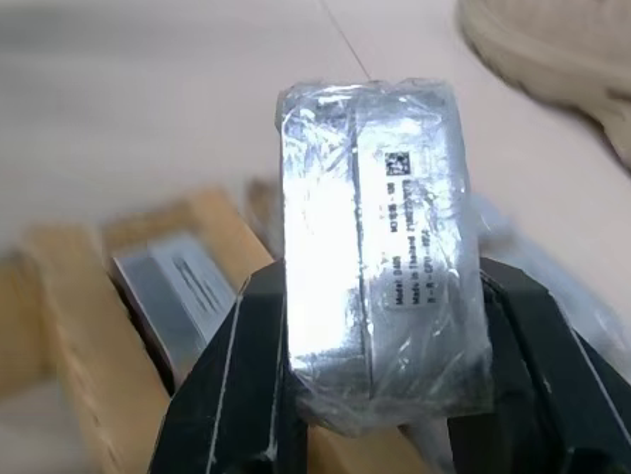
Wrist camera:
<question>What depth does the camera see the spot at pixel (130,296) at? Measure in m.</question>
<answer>0.141 meters</answer>
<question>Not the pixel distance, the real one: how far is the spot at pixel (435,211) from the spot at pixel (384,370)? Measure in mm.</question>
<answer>21 millimeters</answer>
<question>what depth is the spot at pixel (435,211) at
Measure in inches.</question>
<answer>2.8 inches</answer>
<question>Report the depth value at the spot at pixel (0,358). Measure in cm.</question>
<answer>15.3 centimeters</answer>
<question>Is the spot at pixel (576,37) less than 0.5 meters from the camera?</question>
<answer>Yes</answer>
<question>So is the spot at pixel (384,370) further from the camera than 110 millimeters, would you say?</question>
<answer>No</answer>
